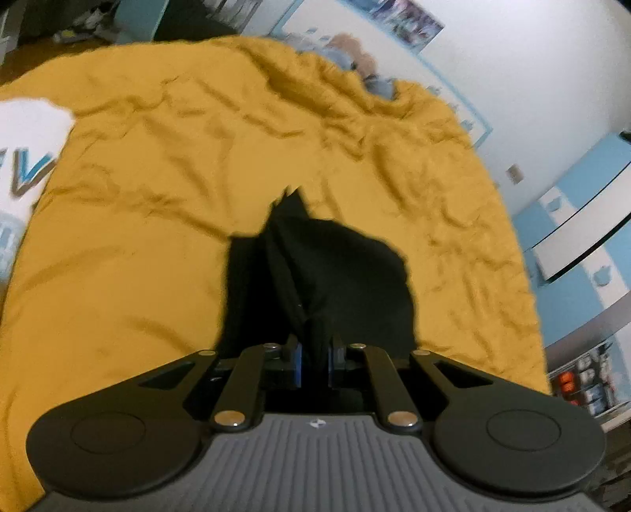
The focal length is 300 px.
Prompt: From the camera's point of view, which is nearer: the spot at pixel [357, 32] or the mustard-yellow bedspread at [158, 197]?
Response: the mustard-yellow bedspread at [158, 197]

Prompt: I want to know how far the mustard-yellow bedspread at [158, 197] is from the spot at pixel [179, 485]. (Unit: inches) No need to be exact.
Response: 12 in

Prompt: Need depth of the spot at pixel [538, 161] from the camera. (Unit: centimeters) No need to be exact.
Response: 176 cm

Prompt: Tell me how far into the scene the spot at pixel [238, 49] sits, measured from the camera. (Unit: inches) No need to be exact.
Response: 26 in

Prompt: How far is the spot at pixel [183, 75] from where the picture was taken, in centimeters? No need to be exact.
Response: 43 cm

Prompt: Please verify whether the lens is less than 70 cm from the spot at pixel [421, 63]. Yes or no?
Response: no

